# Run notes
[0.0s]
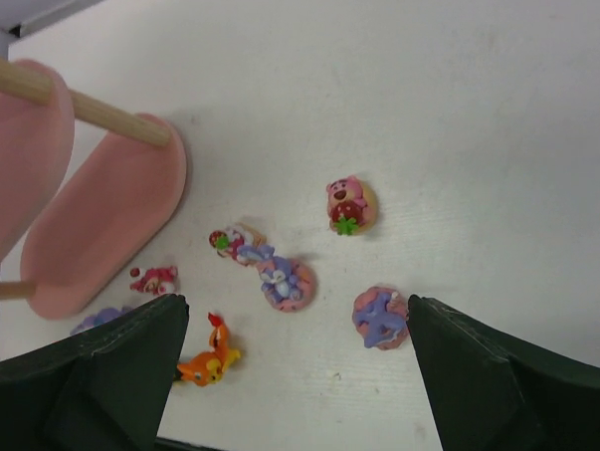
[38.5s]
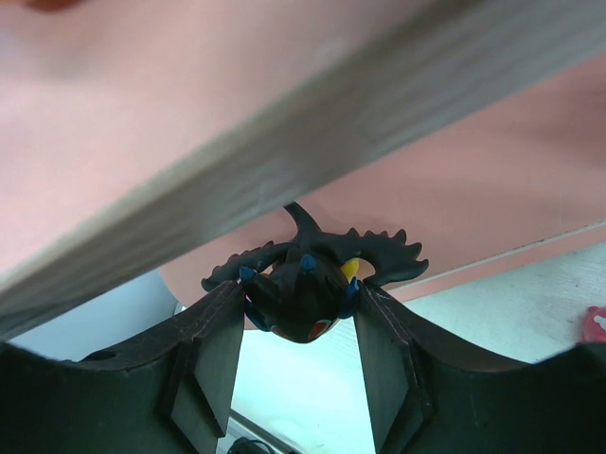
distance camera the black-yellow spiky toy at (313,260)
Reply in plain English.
From the look of it, the black-yellow spiky toy at (313,260) is 13.7cm from the camera.
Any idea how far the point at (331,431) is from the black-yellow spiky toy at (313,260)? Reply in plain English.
The Euclidean distance from the point at (331,431) to the black-yellow spiky toy at (313,260) measures 31.2cm.
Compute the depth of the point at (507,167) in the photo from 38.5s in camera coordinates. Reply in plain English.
The range from the camera to the point at (507,167) in the photo from 38.5s is 15.5cm.
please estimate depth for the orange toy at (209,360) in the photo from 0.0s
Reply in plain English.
The camera sees the orange toy at (209,360) in the photo from 0.0s at a depth of 45.0cm.
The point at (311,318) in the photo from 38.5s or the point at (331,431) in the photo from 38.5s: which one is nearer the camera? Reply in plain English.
Between the point at (311,318) in the photo from 38.5s and the point at (331,431) in the photo from 38.5s, the one closer to the camera is the point at (311,318) in the photo from 38.5s.
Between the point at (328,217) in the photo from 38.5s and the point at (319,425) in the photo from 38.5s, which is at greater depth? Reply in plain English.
Out of the point at (328,217) in the photo from 38.5s and the point at (319,425) in the photo from 38.5s, the one further from the camera is the point at (319,425) in the photo from 38.5s.
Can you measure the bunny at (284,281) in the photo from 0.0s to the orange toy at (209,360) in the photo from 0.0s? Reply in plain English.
The segment joining the bunny at (284,281) in the photo from 0.0s and the orange toy at (209,360) in the photo from 0.0s has a length of 12.8cm.
